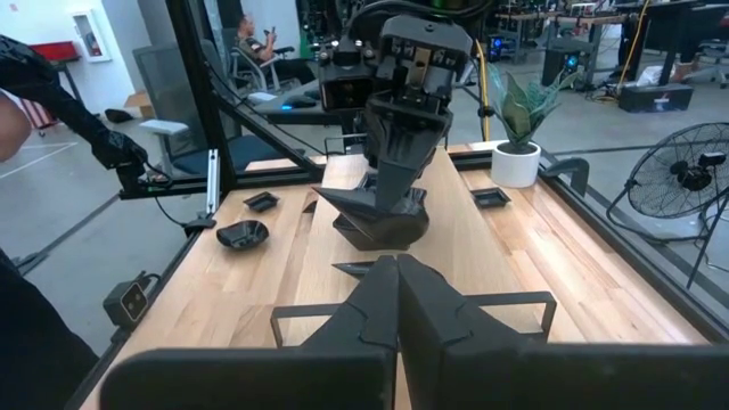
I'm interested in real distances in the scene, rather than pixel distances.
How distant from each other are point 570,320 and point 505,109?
0.427 meters

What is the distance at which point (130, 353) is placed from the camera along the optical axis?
0.479 m

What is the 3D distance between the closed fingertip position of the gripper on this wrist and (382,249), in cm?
26.1

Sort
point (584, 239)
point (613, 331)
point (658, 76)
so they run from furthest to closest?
1. point (658, 76)
2. point (584, 239)
3. point (613, 331)

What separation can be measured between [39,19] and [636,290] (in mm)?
6113

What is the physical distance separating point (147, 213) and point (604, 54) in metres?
5.248

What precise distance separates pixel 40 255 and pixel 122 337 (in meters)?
2.393

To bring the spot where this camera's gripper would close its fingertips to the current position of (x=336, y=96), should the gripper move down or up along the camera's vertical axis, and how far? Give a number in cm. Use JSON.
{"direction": "up", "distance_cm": 11.2}

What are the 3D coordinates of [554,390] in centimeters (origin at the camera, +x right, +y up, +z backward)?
(1.9, -1.8, -3.6)

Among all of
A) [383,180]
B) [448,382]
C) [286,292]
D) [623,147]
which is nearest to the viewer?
[448,382]

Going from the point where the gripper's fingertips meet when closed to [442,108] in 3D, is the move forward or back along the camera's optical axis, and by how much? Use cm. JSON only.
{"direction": "forward", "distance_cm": 16.6}

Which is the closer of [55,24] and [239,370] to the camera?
[239,370]

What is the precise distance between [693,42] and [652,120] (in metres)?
0.943

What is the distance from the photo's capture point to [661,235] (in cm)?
192.8

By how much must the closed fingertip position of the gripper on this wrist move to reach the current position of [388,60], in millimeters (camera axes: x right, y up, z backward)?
(8, 120, -143)

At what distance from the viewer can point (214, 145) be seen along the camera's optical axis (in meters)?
0.847

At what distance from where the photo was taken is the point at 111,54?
4588 mm

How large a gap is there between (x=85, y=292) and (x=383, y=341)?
7.769 ft

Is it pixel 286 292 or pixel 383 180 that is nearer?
pixel 383 180

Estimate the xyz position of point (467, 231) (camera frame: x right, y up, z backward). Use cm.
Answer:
(11.4, -2.5, -39.7)

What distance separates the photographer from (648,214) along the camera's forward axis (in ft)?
6.273

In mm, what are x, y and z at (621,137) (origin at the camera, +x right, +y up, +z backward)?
(2207, 607, -3111)

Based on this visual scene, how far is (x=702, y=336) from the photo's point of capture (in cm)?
42.3

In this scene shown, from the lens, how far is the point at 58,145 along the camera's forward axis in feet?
14.235

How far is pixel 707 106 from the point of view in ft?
11.686

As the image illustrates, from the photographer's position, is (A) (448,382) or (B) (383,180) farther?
(B) (383,180)

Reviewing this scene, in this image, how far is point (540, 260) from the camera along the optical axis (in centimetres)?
57.0
